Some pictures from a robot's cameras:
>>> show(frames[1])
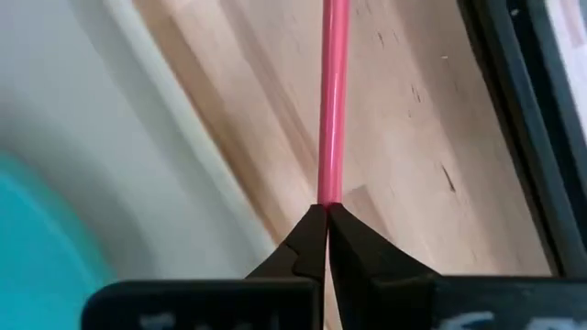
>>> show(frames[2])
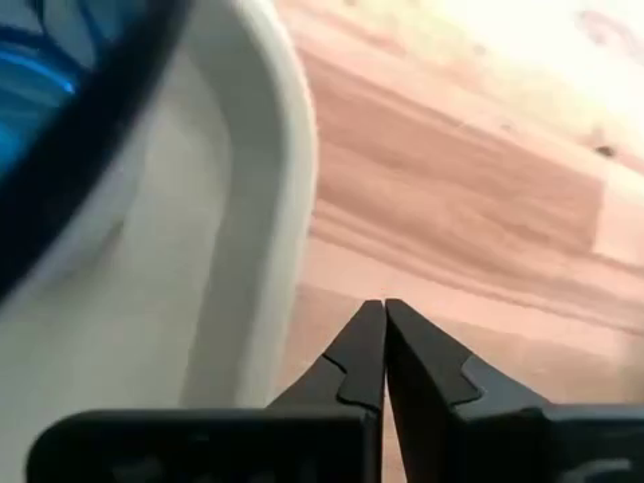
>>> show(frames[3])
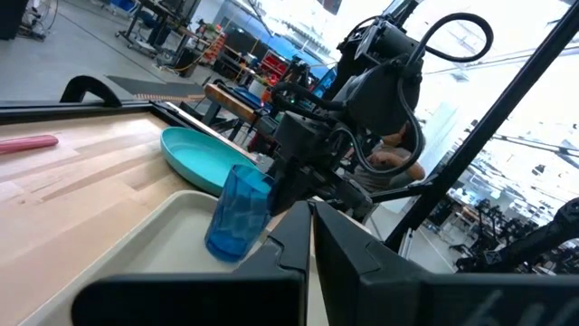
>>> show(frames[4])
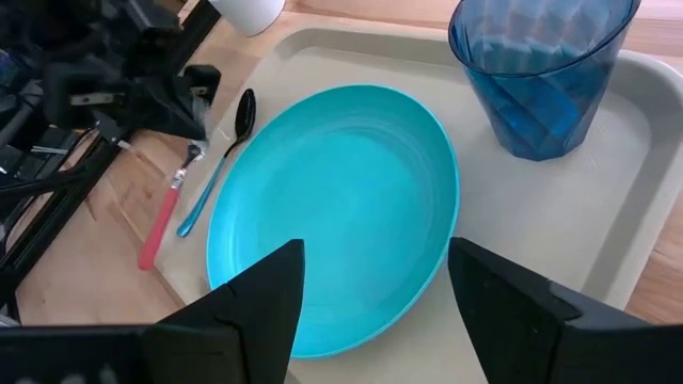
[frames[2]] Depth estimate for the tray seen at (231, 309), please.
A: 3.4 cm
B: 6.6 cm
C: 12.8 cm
C
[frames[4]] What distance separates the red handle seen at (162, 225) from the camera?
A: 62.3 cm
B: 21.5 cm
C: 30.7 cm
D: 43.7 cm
D
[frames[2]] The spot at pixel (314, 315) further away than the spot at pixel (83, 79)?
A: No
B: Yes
B
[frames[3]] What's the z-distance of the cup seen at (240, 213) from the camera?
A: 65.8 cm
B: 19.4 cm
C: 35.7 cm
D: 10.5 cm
C
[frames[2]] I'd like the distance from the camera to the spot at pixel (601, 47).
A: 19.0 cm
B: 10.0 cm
A
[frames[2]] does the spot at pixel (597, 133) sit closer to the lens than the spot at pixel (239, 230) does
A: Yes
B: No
B
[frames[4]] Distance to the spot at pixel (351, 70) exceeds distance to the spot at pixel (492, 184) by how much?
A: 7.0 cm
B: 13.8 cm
B
